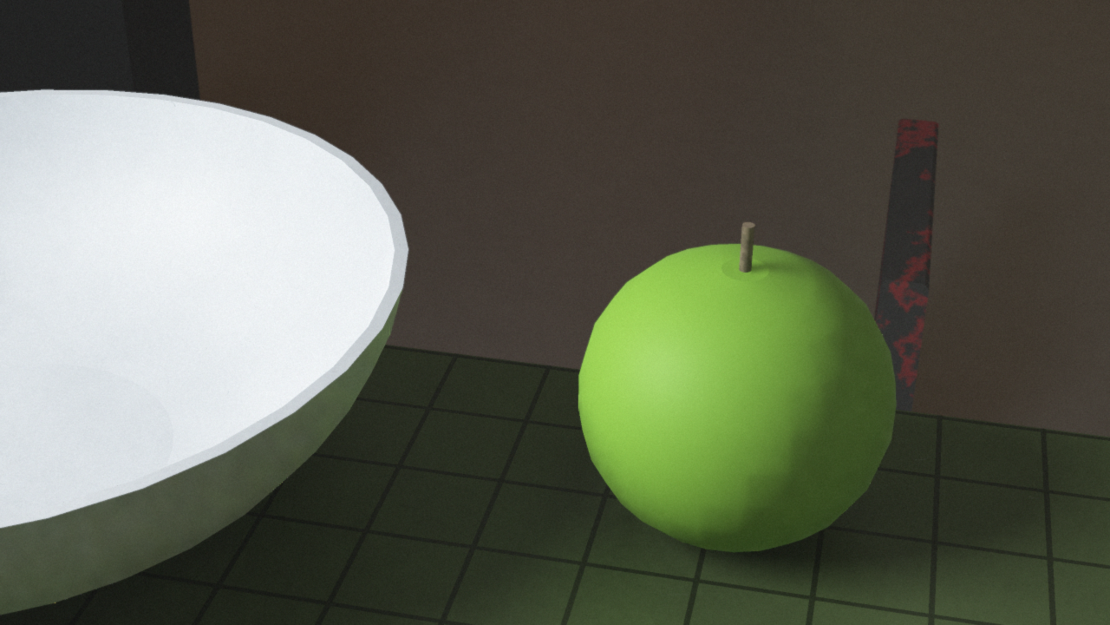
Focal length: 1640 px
**Question:** Report the depth value at the spot at (296,118).
**Answer:** 2.46 m

**Question:** Looking at this photo, what's the depth of the spot at (825,257)?
**Answer:** 2.11 m

**Question:** Depth-wise, the spot at (741,460) or the spot at (399,329): which comes first?
**Answer:** the spot at (741,460)

**Question:** Measure how far the spot at (296,118) and the spot at (825,257) are from each other.
**Answer:** 0.85 m

**Question:** Does the spot at (252,623) appear closer to the camera than the spot at (315,168) in this picture?
**Answer:** yes

**Question:** How far from the camera would you say the spot at (365,153) is?
**Answer:** 2.36 m

**Question:** Measure the spot at (741,460) to the spot at (399,329), straight line.
**Answer:** 1.65 m

**Question:** Find the distance between the spot at (365,153) and the spot at (315,168).
**Answer:** 1.98 m

